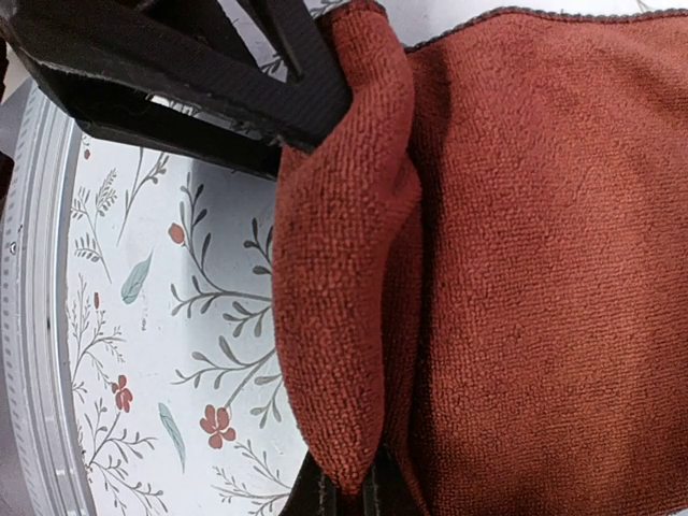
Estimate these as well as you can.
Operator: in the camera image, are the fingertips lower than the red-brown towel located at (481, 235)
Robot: Yes.
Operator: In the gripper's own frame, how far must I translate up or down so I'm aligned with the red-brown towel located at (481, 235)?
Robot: Move 54 millimeters up.
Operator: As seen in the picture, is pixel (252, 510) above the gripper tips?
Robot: No.
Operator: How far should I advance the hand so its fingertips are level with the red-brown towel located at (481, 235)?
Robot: Around 21 millimeters to go.
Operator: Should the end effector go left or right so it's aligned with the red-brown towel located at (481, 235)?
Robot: Pretty sure it's right.
